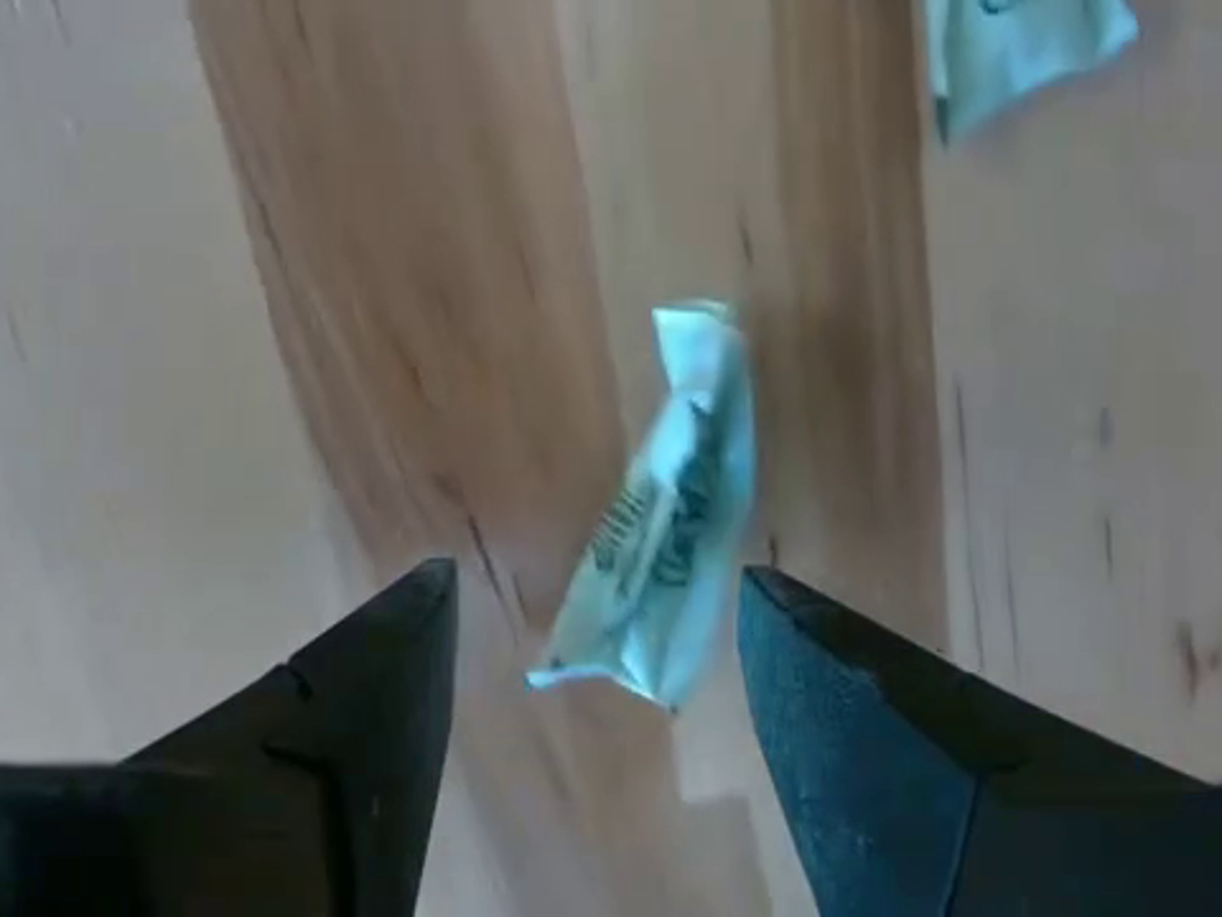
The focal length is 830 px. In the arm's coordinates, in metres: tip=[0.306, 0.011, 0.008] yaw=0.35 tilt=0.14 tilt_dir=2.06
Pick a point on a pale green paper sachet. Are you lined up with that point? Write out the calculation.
Pale green paper sachet: pixel (635, 632)
Where the gripper would land: (609, 601)
Offset right in the image ≈ 0.004 m
Offset up in the image ≈ -0.005 m
Image right, in the arm's axes = (cos(yaw), sin(yaw)) = (cos(0.35), sin(0.35)) = (0.939, 0.343)
Image up, in the arm's axes = (-sin(yaw), cos(yaw)) = (-0.343, 0.939)
Move = offset right * image right + offset up * image up = 0.004 * (0.939, 0.343) + (-0.005) * (-0.343, 0.939) = (0.005, -0.003) m
New position = tip + move = (0.306, 0.011) + (0.005, -0.003) = (0.311, 0.008) m
Distance to move = sqrt(0.005^2 + (-0.003)^2) = 0.006 m
Lined up (within 0.02 m)? 0.006 < 0.02, so yes
